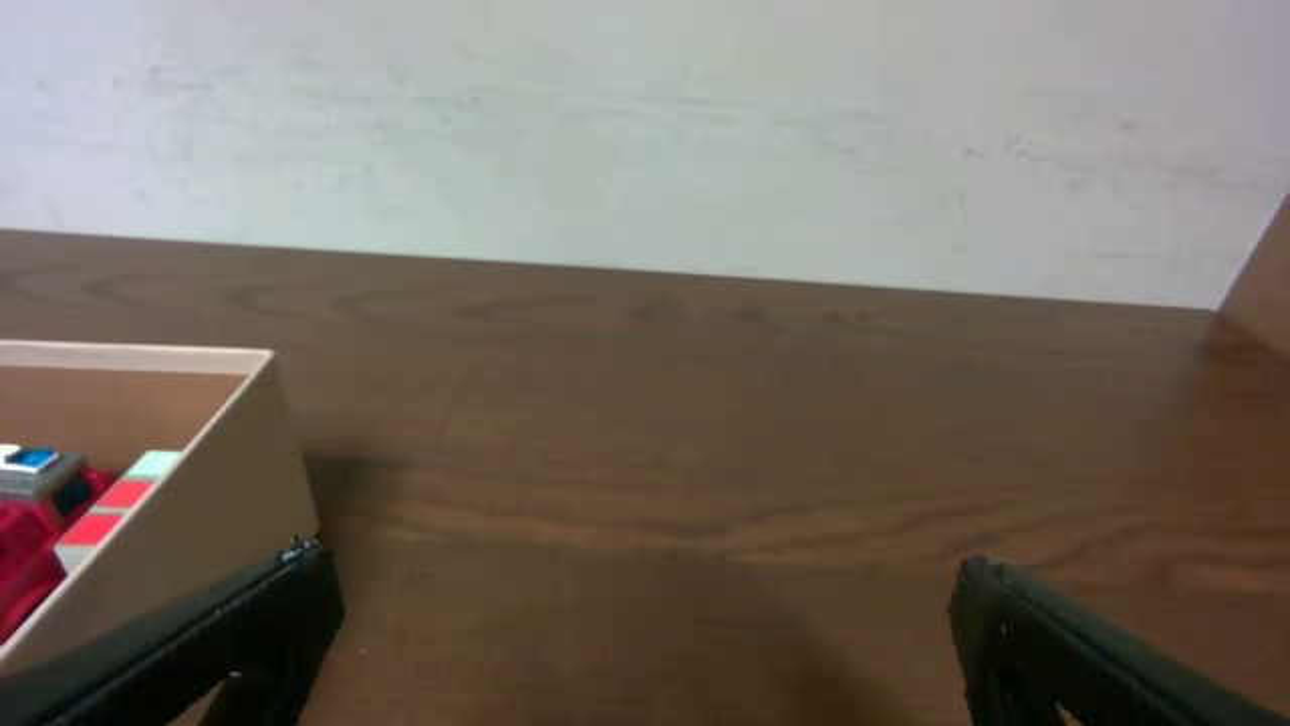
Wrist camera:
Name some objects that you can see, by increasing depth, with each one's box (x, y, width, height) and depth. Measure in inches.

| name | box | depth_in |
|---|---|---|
| beige box | [0, 341, 318, 335] | 9.6 |
| red and white box | [54, 452, 127, 123] | 9.6 |

